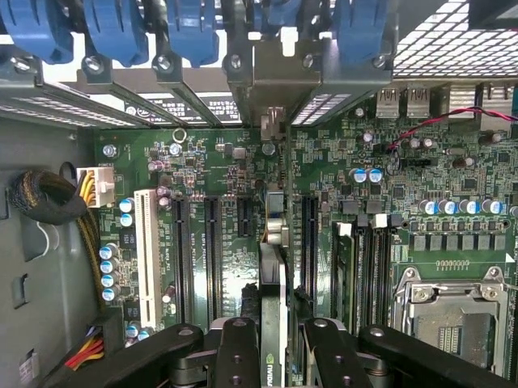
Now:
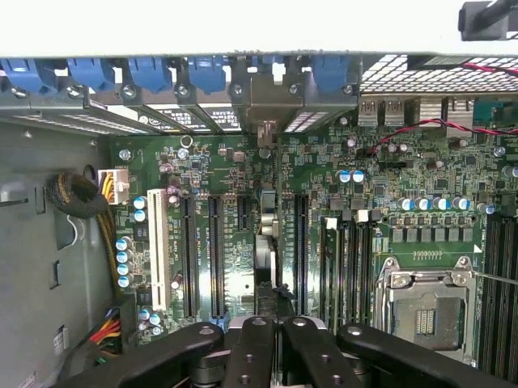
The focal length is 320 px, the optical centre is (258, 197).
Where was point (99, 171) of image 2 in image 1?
[78, 169]
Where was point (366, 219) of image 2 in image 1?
[384, 224]
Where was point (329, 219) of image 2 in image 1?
[343, 224]
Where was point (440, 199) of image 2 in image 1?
[469, 201]
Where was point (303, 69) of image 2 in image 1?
[320, 35]
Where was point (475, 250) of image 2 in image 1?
[507, 260]
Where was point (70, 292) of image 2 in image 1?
[42, 309]
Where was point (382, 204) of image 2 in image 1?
[402, 207]
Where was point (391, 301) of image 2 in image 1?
[411, 317]
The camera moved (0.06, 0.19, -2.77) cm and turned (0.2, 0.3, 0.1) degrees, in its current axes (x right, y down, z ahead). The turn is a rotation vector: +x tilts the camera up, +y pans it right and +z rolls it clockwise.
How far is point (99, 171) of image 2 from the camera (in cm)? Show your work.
Same point in image 1: (78, 169)
Lens distortion: small
Without the rotation = (78, 169) rotated by (-0.2, -0.3, -0.1) degrees = (76, 170)
Shift in x = 76 - 99 = -23 px
Pixels from centre = 76 - 258 = -182 px
Depth = (focal length * move right - pixels from centre * move ahead) / shift = (320 * 0.06 - (-182) * (-2.77)) / (-23) = (19.2 - 504.14) / (-23) = -484.94 / (-23) = 21.1 cm
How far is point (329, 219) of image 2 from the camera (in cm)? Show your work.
Same point in image 1: (343, 224)
Lens distortion: small
Without the rotation = (343, 224) rotated by (-0.2, -0.3, -0.1) degrees = (341, 225)
Shift in x = 341 - 329 = 12 px
Pixels from centre = 341 - 258 = 83 px
Depth = (focal length * move right - pixels from centre * move ahead) / shift = (320 * 0.06 - 83 * (-2.77)) / 12 = (19.2 - (-229.91)) / 12 = 249.11 / 12 = 20.8 cm
